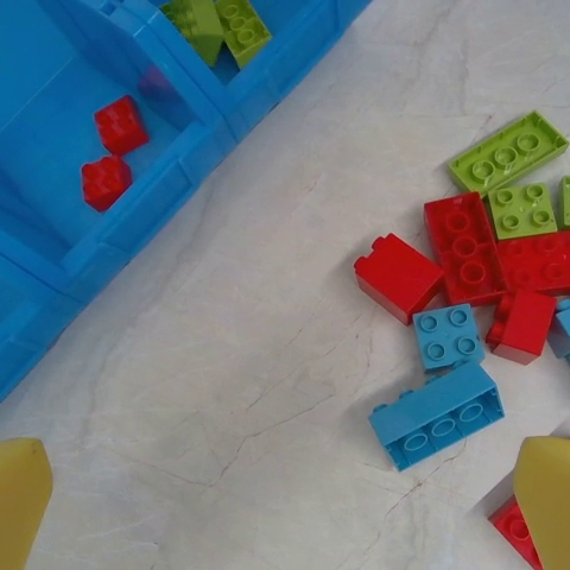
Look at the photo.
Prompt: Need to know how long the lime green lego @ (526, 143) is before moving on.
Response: 68 millimetres.

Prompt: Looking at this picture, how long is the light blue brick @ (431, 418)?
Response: 62 millimetres.

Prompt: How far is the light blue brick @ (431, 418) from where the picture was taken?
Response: 230 millimetres.

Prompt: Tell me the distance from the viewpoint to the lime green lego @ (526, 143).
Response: 289 millimetres.

